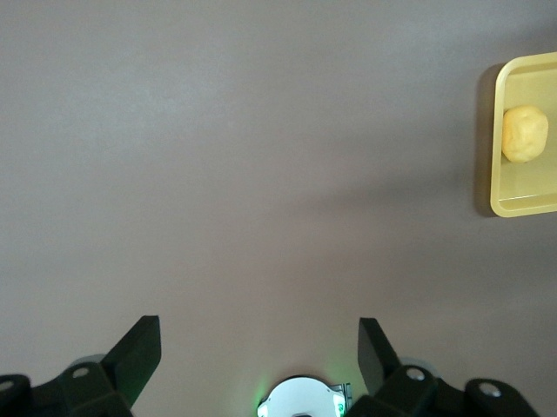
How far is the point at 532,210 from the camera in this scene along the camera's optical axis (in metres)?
0.592

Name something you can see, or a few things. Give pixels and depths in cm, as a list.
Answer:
- potato (524,132): 53.7 cm
- tray (531,206): 59.3 cm

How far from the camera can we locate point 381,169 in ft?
1.905

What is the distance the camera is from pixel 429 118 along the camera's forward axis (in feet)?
1.836

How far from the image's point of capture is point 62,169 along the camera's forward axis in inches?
22.50

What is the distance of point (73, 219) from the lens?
596 mm

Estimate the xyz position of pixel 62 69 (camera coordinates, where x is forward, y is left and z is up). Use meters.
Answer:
(0.529, 0.346, 0.227)

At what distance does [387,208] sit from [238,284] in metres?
0.306

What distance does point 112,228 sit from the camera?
0.601 m

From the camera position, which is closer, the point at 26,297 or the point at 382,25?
the point at 382,25

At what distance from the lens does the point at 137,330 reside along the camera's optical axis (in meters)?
0.135

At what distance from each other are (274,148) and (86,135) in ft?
1.029

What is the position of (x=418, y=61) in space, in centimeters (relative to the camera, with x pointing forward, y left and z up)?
(53.5, -21.9, 24.2)

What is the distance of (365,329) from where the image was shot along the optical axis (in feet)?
0.452

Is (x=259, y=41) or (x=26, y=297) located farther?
(x=26, y=297)

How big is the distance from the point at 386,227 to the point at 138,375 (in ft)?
1.767

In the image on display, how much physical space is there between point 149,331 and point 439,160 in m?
0.566

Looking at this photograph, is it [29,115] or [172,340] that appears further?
[172,340]
